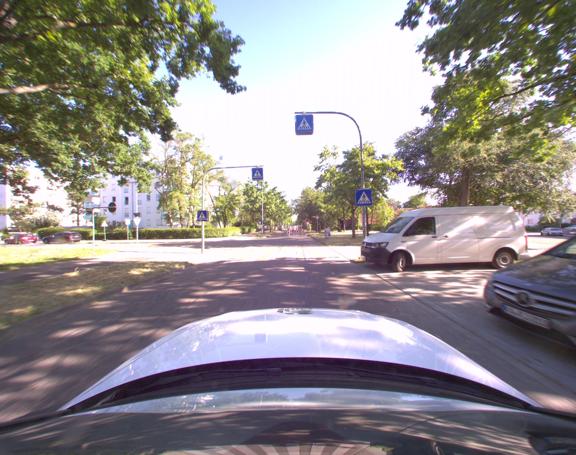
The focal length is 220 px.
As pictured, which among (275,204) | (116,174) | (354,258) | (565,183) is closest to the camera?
(354,258)

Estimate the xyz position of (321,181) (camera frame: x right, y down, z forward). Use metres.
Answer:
(2.46, -3.74, 18.40)

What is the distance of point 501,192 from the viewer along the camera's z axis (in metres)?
20.7

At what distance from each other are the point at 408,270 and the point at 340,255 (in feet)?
14.5

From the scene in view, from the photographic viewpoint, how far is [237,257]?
38.4 ft

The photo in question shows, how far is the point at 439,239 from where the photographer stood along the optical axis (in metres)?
7.08

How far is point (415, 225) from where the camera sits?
27.1 ft

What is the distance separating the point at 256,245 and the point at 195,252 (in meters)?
5.59

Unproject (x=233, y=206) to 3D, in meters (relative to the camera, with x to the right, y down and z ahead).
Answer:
(-13.09, -4.23, 47.78)

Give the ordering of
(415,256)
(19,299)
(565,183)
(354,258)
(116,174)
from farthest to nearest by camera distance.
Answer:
(565,183) → (116,174) → (354,258) → (415,256) → (19,299)

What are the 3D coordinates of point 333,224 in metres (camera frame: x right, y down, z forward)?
(9.25, -0.45, 48.77)

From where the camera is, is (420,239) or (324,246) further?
(324,246)

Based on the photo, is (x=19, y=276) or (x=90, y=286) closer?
(x=90, y=286)

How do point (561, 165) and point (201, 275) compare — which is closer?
point (201, 275)

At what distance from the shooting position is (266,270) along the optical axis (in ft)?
24.6

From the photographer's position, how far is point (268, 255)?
11.8 metres

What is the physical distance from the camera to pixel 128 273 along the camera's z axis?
23.7ft

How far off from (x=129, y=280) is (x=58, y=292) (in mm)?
1576

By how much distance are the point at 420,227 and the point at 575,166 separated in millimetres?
20512

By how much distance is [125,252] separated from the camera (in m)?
14.4

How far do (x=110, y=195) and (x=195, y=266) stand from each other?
54890 millimetres

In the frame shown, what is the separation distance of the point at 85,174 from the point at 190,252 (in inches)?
429

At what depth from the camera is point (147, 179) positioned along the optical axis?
15298mm
